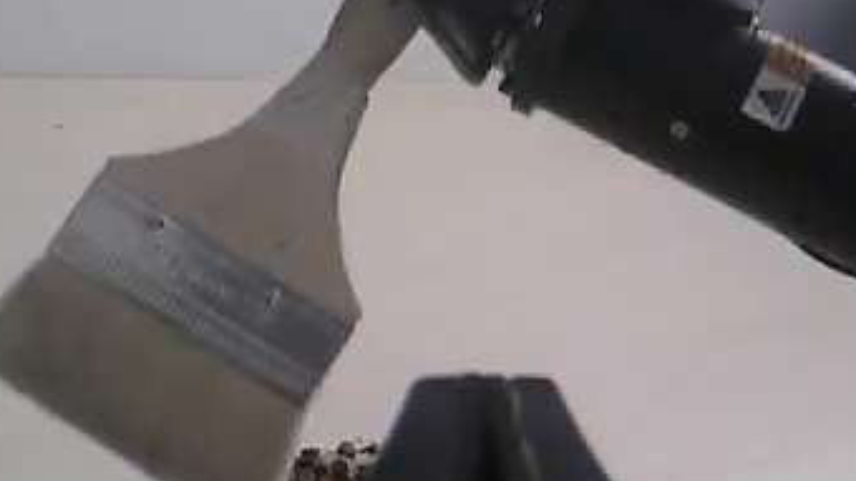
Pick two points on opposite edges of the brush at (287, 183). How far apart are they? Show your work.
Actual size ≈ 13.7 cm
Endpoints: (110, 447), (410, 2)
Apparent size = √((410 - 110)² + (447 - 2)²) = 537 px
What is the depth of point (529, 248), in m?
0.75
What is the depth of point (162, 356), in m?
0.28
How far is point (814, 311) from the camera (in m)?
0.81
